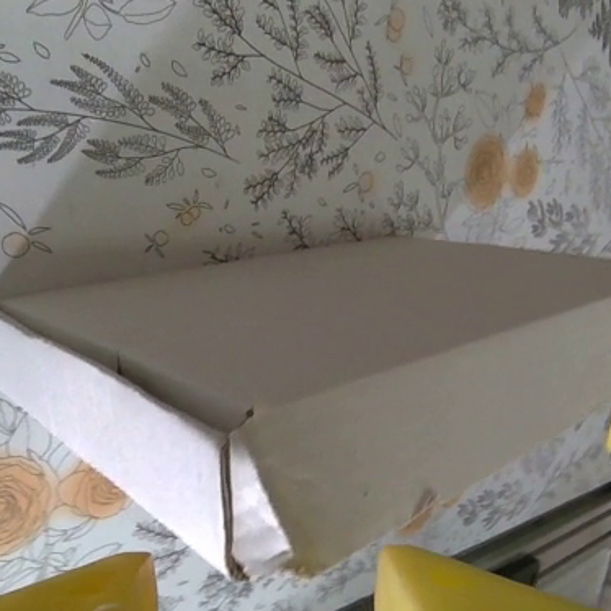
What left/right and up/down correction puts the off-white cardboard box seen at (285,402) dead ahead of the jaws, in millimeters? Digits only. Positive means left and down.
[-3, -19]
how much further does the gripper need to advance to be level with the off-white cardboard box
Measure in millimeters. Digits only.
20
